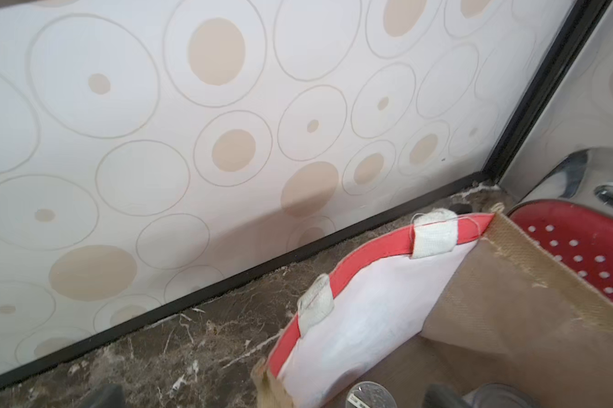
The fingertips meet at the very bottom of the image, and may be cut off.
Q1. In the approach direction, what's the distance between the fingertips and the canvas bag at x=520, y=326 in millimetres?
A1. 156mm

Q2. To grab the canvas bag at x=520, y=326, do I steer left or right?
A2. Right

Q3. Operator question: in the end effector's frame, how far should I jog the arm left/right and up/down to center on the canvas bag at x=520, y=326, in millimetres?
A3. 233mm to the right / 122mm down

